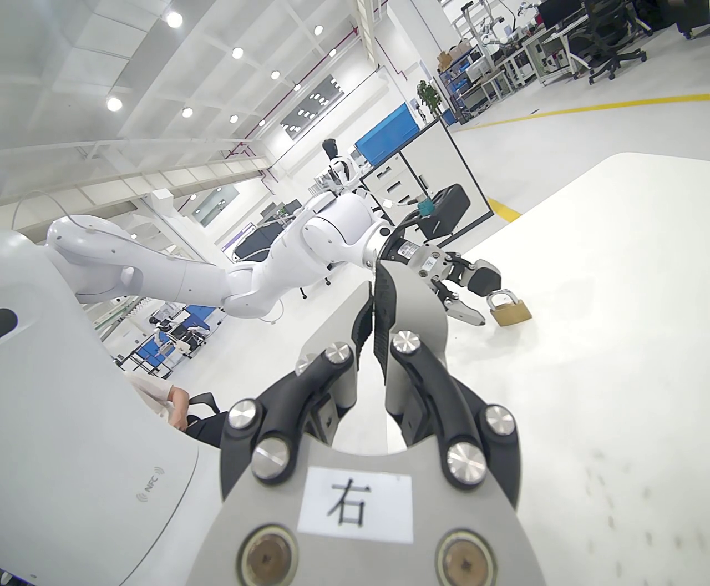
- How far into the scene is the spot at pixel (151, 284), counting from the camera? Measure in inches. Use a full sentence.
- The spot at pixel (151, 284) has a depth from the camera of 17.9 in.
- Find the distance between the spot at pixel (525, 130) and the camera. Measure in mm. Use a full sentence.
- The spot at pixel (525, 130) sits 3335 mm from the camera.
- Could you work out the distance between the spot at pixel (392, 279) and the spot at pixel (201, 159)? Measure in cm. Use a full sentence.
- A string stretched from the spot at pixel (392, 279) to the spot at pixel (201, 159) would measure 661.1 cm.
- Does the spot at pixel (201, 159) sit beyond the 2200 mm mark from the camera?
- Yes.
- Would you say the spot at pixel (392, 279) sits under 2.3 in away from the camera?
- No.
